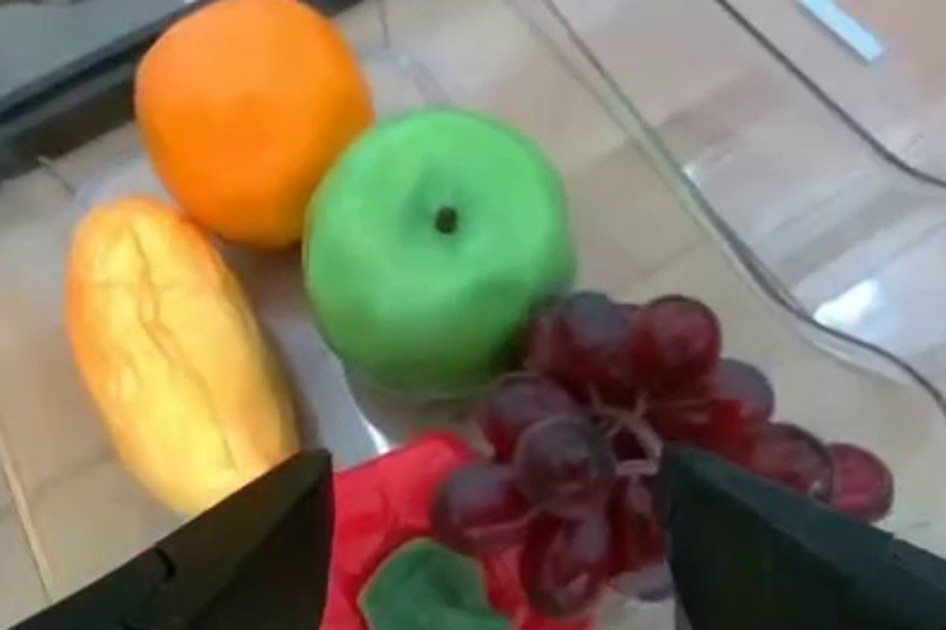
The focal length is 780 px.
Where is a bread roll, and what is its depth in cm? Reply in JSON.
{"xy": [178, 353], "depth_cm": 21.3}
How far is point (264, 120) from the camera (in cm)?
22.6
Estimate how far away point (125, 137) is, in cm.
29.5
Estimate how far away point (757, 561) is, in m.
0.079
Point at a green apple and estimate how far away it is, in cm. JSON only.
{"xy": [439, 245], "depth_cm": 20.0}
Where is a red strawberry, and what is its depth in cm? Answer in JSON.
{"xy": [439, 614], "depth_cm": 16.1}
